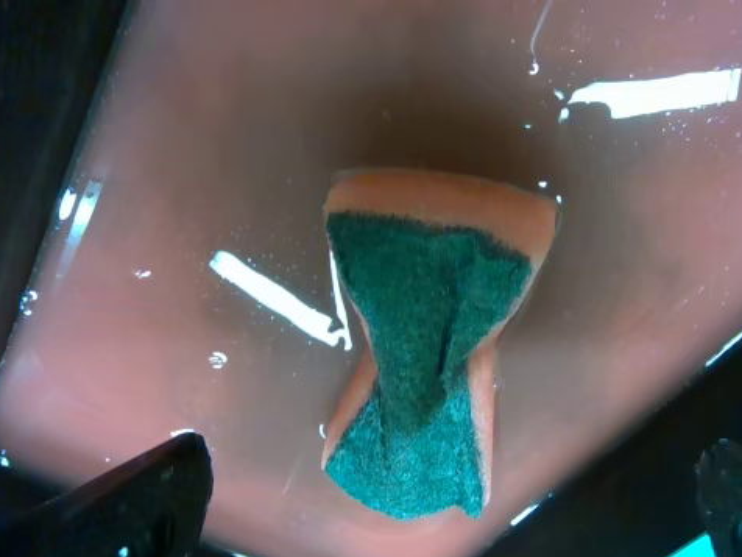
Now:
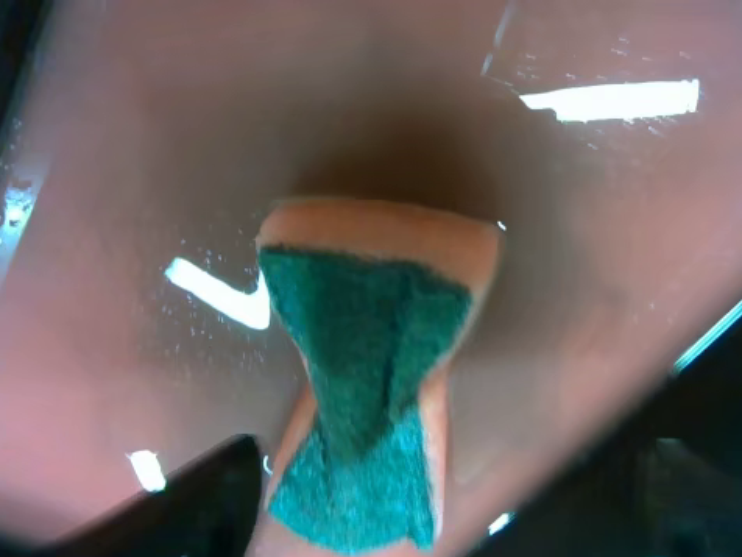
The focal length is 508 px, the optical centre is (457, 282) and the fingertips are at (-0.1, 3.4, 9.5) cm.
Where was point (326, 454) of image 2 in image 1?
[384, 418]
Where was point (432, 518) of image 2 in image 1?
[481, 486]
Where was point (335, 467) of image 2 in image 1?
[393, 430]
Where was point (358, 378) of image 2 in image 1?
[419, 341]
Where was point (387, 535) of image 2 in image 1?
[437, 501]
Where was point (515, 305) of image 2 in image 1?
[566, 283]
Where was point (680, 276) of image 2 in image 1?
[734, 256]
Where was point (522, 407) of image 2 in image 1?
[568, 386]
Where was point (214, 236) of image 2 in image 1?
[269, 219]
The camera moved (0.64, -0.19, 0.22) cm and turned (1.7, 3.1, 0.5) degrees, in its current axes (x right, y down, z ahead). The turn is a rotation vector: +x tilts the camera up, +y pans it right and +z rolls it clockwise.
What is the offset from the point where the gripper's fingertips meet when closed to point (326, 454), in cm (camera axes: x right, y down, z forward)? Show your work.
Match in image 1: (384, 418)
Lens distortion: small
Without the rotation = (384, 418) rotated by (-1.7, -3.1, -0.5) degrees = (356, 436)
Parallax in x = 356 − 326 = 30 px
Pixels from centre = 356 − 457 = -101 px
Depth = (focal length × move right − pixels from centre × move ahead) ÷ parallax = (508 × 0.64 − (-101) × 0.22) ÷ 30 = (325.12 − (-22.22)) ÷ 30 = 347.34 ÷ 30 = 11.6 cm
Right of the camera = (x − centre x) × depth ÷ focal length = (326 − 457) × 11.6 ÷ 508 = -3.0 cm
Down from the camera = (y − centre y) × depth ÷ focal length = (454 − 282) × 11.6 ÷ 508 = 3.9 cm
From the fingertips = (right, down, depth) − fingertips = (-3.0, 3.9, 11.6) − (-0.1, 3.4, 9.5) = (-2.9, 0.5, 2.1) cm
Between the fingers? no
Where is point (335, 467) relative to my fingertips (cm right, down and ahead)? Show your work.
Match in image 1: (393, 430)
Lens distortion: small
Without the rotation = (393, 430) rotated by (-1.7, -3.1, -0.5) degrees = (366, 448)
Parallax in x = 366 − 335 = 31 px
Pixels from centre = 366 − 457 = -91 px
Depth = (focal length × move right − pixels from centre × move ahead) ÷ parallax = (508 × 0.64 − (-91) × 0.22) ÷ 31 = (325.12 − (-20.02)) ÷ 31 = 345.14 ÷ 31 = 11.1 cm
Right of the camera = (x − centre x) × depth ÷ focal length = (335 − 457) × 11.1 ÷ 508 = -2.7 cm
Down from the camera = (y − centre y) × depth ÷ focal length = (467 − 282) × 11.1 ÷ 508 = 4.0 cm
From the fingertips = (right, down, depth) − fingertips = (-2.7, 4.0, 11.1) − (-0.1, 3.4, 9.5) = (-2.6, 0.6, 1.6) cm
Between the fingers? maybe
